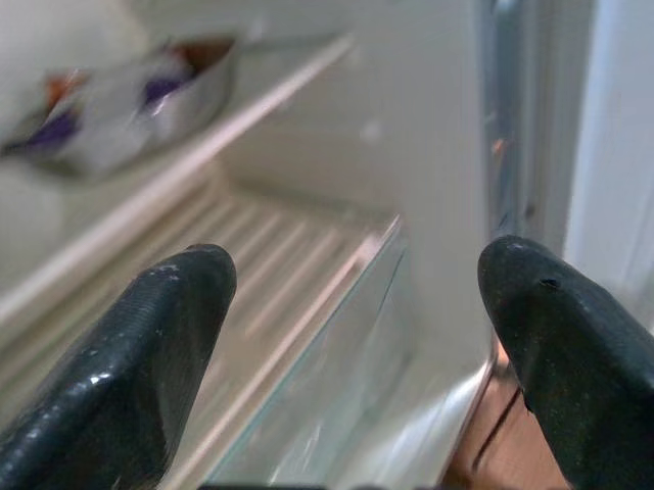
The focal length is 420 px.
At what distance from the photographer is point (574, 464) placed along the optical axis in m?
0.071

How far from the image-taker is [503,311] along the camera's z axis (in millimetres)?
88

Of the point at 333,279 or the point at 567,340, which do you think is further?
the point at 333,279

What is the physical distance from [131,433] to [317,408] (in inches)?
13.39

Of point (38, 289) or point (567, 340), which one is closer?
point (567, 340)

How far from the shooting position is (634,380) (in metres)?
0.057

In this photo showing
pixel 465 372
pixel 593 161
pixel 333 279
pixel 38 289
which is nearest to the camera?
pixel 38 289

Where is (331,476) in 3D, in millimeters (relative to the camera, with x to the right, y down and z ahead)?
(3, 245, 438)

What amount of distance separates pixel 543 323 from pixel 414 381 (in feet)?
1.498

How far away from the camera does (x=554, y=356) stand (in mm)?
73

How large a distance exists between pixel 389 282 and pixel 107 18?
14.66 inches

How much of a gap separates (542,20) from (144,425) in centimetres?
25.9

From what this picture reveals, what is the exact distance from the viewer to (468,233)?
36.4 centimetres

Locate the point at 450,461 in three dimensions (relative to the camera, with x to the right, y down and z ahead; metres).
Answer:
(0.130, 0.233, 0.443)

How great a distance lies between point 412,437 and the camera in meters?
0.461

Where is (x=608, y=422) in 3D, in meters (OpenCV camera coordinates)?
(0.042, 0.027, 0.062)

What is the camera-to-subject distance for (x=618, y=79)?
21.8cm

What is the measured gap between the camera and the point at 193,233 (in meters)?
0.434

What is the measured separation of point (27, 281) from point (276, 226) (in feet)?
0.727

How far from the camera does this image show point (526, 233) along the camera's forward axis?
0.333m

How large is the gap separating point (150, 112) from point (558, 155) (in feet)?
0.813

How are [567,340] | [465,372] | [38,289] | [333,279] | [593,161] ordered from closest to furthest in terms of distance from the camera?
1. [567,340]
2. [38,289]
3. [593,161]
4. [333,279]
5. [465,372]

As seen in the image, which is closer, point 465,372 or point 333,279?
point 333,279
